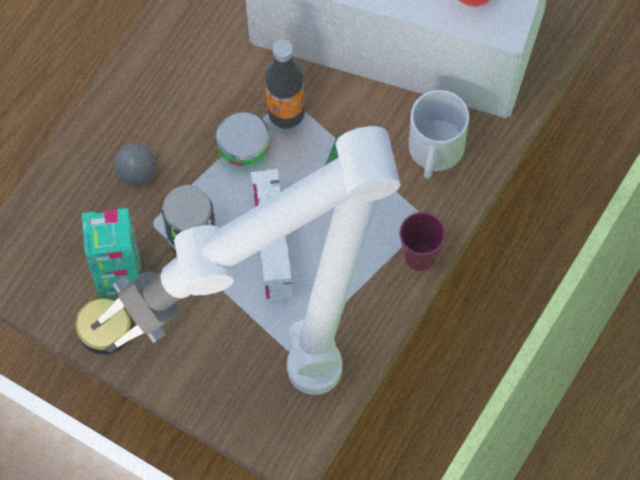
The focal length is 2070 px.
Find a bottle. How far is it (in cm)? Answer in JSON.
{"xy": [285, 87], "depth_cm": 321.7}
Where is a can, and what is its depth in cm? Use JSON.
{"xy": [104, 332], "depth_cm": 319.3}
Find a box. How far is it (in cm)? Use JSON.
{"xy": [276, 251], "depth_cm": 317.9}
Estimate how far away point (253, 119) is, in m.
3.321
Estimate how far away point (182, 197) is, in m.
3.168
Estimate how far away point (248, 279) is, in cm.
325.9
